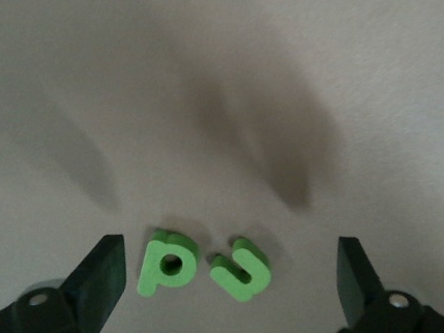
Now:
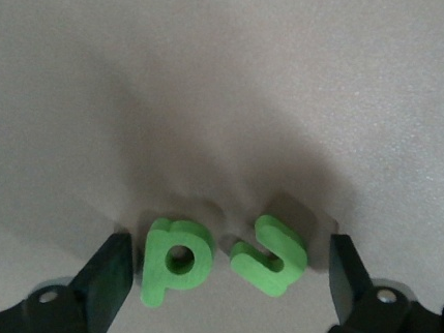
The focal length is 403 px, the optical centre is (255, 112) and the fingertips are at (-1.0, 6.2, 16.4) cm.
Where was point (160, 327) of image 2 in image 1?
[150, 310]
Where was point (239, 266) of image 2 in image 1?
[217, 275]
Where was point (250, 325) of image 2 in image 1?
[220, 319]
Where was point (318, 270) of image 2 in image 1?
[279, 284]
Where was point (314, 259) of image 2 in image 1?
[276, 275]
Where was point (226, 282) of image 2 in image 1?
[205, 286]
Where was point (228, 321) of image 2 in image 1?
[203, 313]
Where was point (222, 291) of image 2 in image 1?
[201, 291]
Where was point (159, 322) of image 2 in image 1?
[150, 306]
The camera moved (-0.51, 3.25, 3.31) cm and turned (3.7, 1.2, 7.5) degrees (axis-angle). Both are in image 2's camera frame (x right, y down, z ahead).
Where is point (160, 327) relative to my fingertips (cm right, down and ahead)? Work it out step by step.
Match in image 1: (150, 310)
Lens distortion: small
Corrected for the turn = (150, 310) rotated by (-3.7, -1.2, -7.5) degrees = (167, 358)
Disparity in y = 358 - 327 = 31 px
Pixels from centre = 358 - 112 = 246 px
Depth = (focal length * move down - pixels from centre * move ahead) / disparity = (403 * 3.25 - 246 * 3.31) / 31 = (1309.75 - 814.26) / 31 = 495.49 / 31 = 16.0 cm
Right of the camera ~ -3.8 cm
Down from the camera ~ 8.7 cm
Offset = (right, down, depth) - fingertips = (-3.8, 8.7, 16.0) - (-1.0, 6.2, 16.4) = (-2.8, 2.5, -0.4) cm
Between the fingers? no
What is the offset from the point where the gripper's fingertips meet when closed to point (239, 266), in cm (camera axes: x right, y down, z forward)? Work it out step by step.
Match in image 1: (217, 275)
Lens distortion: small
Corrected for the turn = (217, 275) rotated by (-3.7, -1.2, -7.5) degrees = (231, 311)
Disparity in y = 311 - 266 = 45 px
Pixels from centre = 311 - 112 = 199 px
Depth = (focal length * move down - pixels from centre * move ahead) / disparity = (403 * 3.25 - 199 * 3.31) / 45 = (1309.75 - 658.69) / 45 = 651.06 / 45 = 14.5 cm
Right of the camera = (x - centre x) * depth / focal length = (239 - 255) * 14.5 / 403 = -0.6 cm
Down from the camera = (y - centre y) * depth / focal length = (266 - 112) * 14.5 / 403 = 5.5 cm
Offset = (right, down, depth) - fingertips = (-0.6, 5.5, 14.5) - (-1.0, 6.2, 16.4) = (0.4, -0.7, -1.9) cm
Between the fingers? yes
